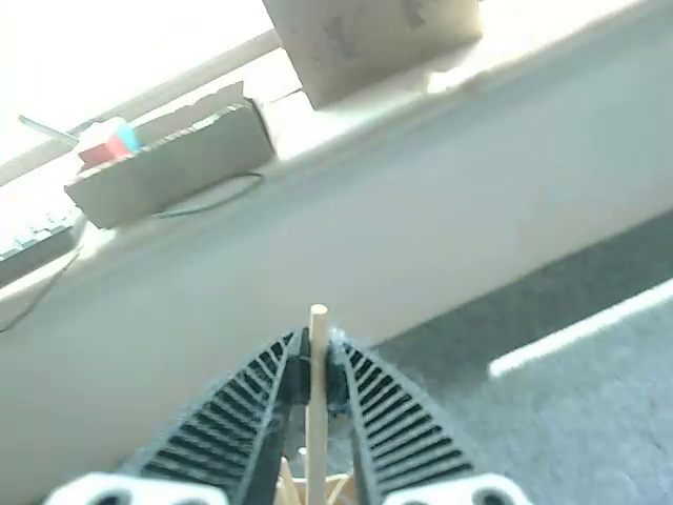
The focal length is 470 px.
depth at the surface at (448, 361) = 52.1 cm.
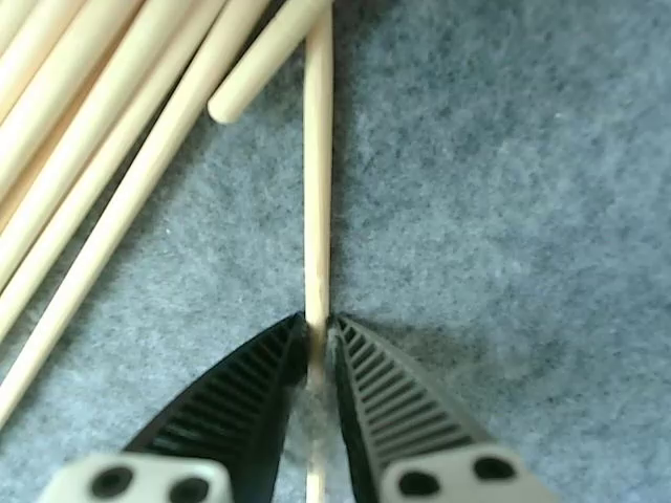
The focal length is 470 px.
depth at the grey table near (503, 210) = 10.2 cm.
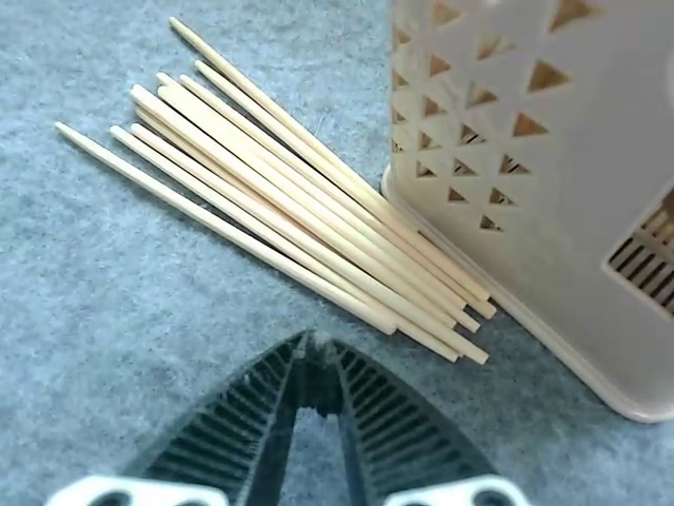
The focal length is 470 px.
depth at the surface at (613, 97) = 9.7 cm.
